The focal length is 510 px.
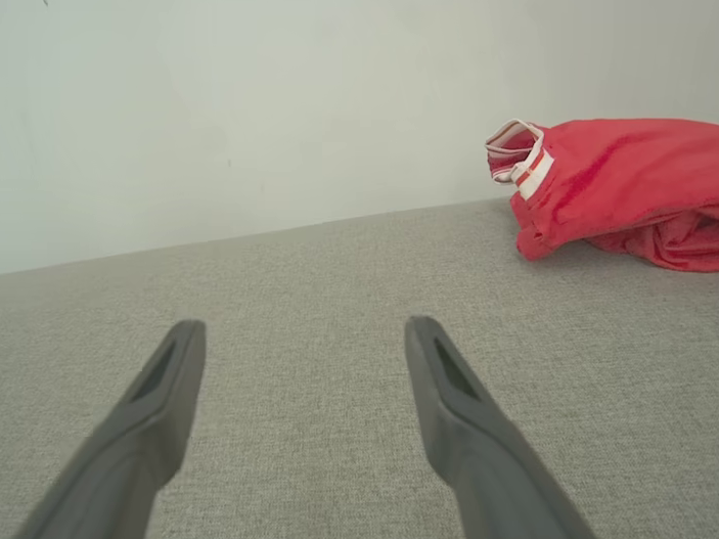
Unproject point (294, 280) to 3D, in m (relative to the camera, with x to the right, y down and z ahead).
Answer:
(-0.047, 0.008, 0.363)

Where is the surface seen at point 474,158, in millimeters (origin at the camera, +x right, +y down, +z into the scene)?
(136, -132, 632)

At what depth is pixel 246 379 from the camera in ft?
0.865

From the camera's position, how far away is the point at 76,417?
0.814 feet

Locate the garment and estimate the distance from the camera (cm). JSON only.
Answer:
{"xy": [690, 194], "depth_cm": 29.6}

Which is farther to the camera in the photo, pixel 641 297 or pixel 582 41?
pixel 582 41

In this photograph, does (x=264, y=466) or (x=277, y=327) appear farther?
(x=277, y=327)

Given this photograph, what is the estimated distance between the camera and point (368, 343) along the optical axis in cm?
28.2

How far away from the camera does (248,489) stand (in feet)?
0.657

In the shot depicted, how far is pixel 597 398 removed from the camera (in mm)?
229

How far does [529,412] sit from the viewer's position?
22.4 cm

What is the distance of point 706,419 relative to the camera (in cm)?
21.3

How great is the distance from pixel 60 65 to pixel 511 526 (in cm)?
69.3

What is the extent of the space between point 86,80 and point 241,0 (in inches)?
8.13

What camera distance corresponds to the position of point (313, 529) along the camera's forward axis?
0.182m

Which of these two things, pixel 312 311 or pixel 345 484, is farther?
pixel 312 311

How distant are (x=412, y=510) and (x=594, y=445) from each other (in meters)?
0.081

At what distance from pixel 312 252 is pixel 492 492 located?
1.123ft
